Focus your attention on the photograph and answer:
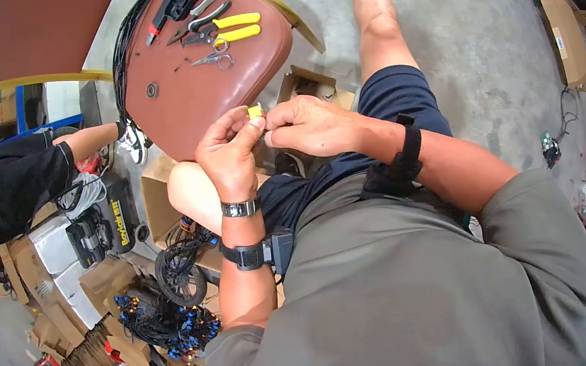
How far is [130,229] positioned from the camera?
119.5 centimetres

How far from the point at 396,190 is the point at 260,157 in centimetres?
70.8

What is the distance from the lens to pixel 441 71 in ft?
2.187

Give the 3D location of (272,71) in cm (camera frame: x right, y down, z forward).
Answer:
(-3.6, -19.4, 38.4)

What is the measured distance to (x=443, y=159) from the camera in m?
0.236

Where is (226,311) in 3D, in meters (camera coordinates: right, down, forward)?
(-0.105, 0.202, 0.326)

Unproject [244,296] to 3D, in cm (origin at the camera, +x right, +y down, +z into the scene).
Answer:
(-7.1, 16.5, 31.5)

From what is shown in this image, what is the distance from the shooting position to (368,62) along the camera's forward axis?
460 millimetres

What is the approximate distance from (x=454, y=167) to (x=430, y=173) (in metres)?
0.032

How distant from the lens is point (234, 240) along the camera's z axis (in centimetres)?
31.0

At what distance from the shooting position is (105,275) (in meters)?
1.269

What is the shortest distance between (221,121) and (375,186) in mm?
225

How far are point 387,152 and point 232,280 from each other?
271mm

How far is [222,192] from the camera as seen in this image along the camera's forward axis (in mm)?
296

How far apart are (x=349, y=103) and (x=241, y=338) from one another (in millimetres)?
639

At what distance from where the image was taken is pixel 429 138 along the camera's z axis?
243 millimetres

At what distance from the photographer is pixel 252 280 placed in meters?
0.313
